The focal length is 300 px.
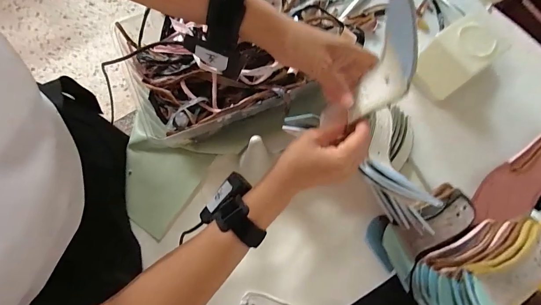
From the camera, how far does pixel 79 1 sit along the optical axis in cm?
148.1

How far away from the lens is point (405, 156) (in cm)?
57.4

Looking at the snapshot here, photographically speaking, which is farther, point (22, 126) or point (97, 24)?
point (97, 24)

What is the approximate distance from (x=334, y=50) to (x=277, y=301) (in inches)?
15.73

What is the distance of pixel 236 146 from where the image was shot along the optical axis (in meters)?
0.57

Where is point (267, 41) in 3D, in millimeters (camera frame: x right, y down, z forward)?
(-4, -123, 333)

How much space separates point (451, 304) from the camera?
1.327ft

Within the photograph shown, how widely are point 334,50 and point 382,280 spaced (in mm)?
402

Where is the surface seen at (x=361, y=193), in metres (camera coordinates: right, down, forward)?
(0.170, 0.077, 0.561)

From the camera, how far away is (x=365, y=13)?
26.47 inches

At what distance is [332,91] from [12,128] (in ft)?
0.95

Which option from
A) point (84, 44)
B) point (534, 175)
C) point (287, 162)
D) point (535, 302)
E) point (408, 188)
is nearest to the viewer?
point (287, 162)

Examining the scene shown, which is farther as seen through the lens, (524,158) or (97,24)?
(97,24)

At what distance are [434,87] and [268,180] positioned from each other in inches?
18.23

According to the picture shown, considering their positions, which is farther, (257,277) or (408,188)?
(257,277)

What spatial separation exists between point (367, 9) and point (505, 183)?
0.46 metres

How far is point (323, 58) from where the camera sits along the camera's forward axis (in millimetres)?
320

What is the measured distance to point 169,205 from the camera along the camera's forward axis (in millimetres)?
556

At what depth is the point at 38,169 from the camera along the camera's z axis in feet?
0.73

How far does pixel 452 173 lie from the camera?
1.924 feet

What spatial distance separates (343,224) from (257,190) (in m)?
0.29

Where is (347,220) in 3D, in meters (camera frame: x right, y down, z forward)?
(0.144, 0.126, 0.560)

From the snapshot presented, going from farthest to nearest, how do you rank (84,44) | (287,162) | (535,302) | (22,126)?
(84,44)
(535,302)
(287,162)
(22,126)
